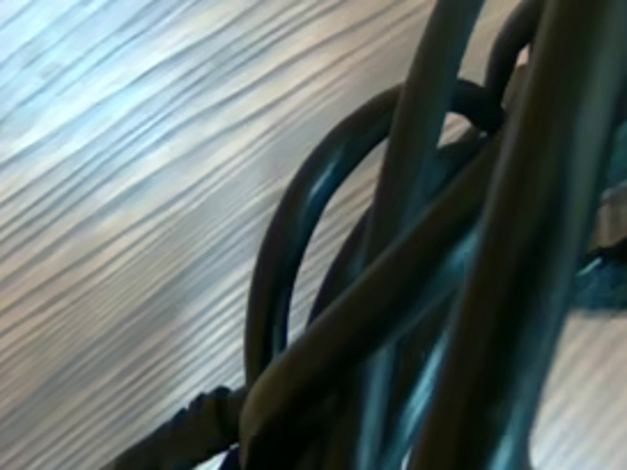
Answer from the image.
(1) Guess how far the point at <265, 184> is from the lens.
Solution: 27.6 centimeters.
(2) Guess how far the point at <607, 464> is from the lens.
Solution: 32.8 centimeters.
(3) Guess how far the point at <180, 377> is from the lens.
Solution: 26.9 centimeters.
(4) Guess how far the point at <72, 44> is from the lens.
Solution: 25.4 centimeters.
